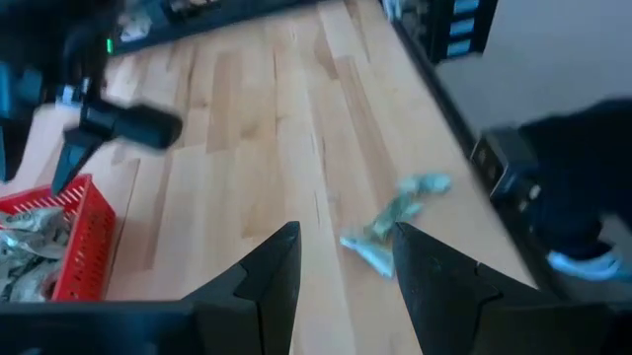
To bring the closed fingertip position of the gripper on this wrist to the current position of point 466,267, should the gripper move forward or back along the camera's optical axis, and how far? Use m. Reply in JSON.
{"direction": "back", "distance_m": 0.038}

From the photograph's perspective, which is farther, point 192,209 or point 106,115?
point 192,209

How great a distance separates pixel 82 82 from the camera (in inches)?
9.42

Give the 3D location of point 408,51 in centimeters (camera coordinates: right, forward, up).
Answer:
(11.9, 42.1, 17.0)

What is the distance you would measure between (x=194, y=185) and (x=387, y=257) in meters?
0.224

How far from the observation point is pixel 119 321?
3.5cm

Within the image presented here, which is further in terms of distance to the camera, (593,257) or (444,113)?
(444,113)

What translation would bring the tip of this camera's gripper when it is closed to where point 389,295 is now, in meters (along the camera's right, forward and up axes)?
(0.046, 0.141, -0.071)

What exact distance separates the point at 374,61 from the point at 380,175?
0.185 metres

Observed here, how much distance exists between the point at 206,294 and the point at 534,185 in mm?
252

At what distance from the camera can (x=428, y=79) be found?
0.384 m

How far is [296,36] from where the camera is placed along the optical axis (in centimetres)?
49.3

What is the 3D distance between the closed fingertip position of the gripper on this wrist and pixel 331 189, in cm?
20.9

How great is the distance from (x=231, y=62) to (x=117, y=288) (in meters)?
0.343

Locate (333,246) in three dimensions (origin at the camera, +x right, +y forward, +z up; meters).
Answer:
(0.013, 0.283, -0.058)

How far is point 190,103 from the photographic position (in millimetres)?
445

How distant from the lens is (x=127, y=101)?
0.476 m

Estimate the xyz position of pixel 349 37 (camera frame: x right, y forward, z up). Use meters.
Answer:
(0.044, 0.465, 0.208)

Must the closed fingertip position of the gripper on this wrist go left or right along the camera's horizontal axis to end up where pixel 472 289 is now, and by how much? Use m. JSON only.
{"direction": "right", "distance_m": 0.020}

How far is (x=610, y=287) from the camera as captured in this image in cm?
22.7

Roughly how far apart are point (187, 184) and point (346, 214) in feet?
0.606

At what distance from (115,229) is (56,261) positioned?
0.204 ft

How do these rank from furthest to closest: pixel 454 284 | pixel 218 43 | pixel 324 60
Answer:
pixel 218 43, pixel 324 60, pixel 454 284

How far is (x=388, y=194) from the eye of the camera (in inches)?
11.93

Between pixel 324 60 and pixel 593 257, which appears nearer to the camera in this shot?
pixel 593 257

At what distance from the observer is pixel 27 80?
20.1 centimetres

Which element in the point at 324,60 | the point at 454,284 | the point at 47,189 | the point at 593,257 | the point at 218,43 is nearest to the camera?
the point at 454,284
